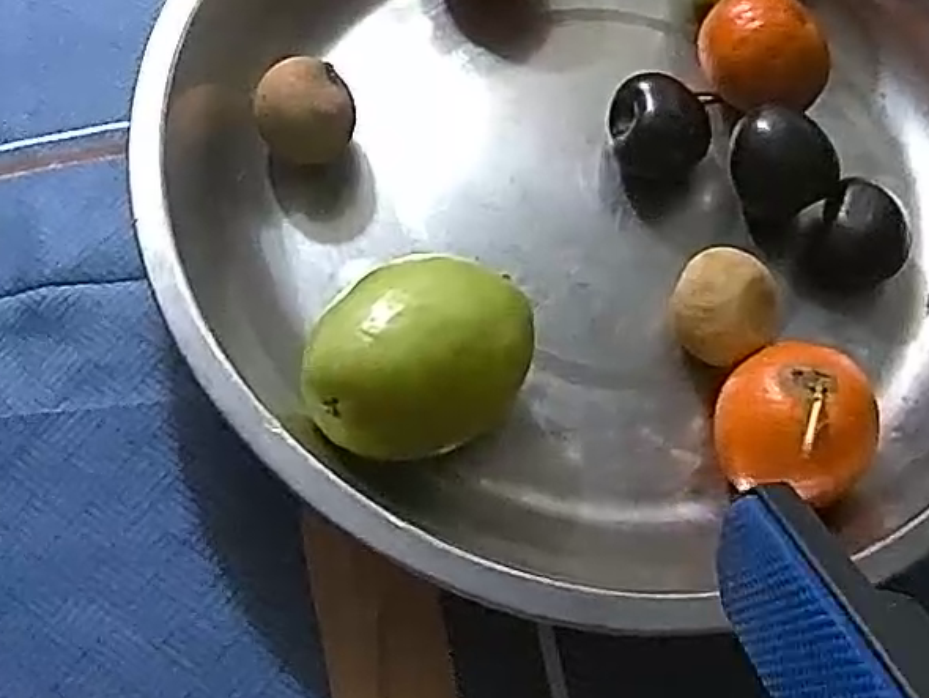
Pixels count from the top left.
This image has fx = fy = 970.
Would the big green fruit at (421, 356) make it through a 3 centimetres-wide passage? No
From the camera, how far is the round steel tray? Roughly 19.6 centimetres
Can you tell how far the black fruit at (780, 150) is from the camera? Roughly 21.5 centimetres
